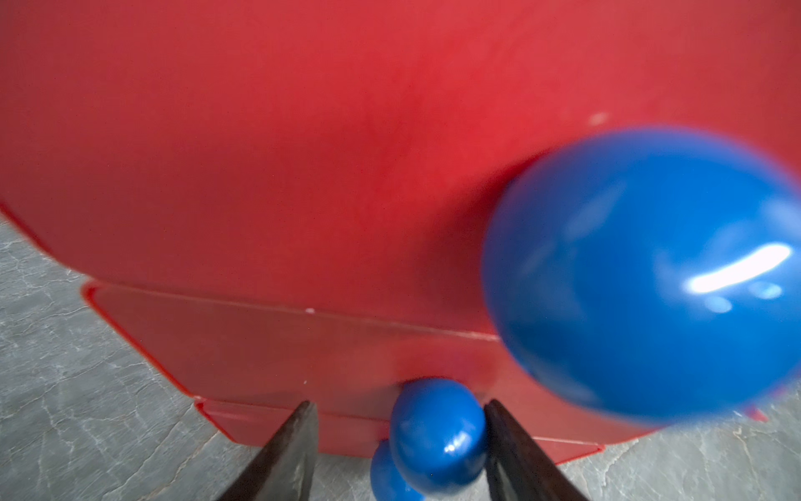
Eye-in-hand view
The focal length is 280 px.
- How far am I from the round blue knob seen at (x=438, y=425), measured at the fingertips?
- approximately 22 millimeters
